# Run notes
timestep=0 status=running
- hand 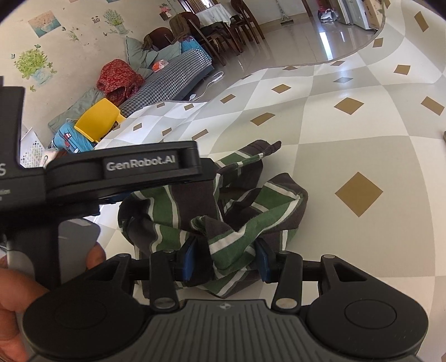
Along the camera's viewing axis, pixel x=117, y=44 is 1.67 m out.
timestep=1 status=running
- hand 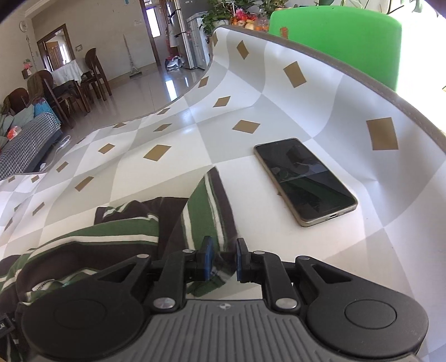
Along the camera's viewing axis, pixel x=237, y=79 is 0.51 m out.
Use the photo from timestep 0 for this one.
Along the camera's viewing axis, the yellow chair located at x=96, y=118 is 0.93 m out.
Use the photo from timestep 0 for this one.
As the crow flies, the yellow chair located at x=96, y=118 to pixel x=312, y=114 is 1.09 m.
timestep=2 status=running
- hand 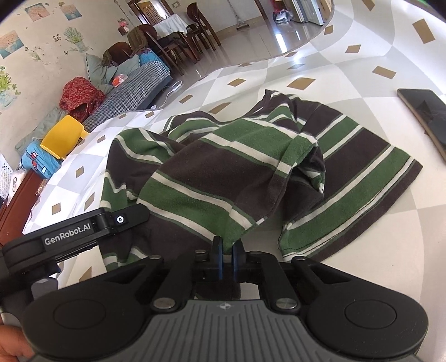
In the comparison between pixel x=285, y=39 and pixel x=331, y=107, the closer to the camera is pixel x=331, y=107.
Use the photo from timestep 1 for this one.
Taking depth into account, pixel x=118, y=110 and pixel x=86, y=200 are 1.93 m apart.
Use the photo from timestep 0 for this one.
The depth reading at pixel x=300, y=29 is 2.25 m.
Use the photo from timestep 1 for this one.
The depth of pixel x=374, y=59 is 0.19 m.
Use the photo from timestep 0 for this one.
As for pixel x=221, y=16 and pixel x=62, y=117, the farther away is pixel x=221, y=16.
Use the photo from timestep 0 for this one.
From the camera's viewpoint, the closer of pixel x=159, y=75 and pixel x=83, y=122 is pixel x=83, y=122.
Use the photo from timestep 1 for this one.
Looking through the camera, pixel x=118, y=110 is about 1.82 m away.
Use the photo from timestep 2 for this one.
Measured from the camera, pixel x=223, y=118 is 0.37 m away.
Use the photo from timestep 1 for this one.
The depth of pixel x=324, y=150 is 0.30 m.
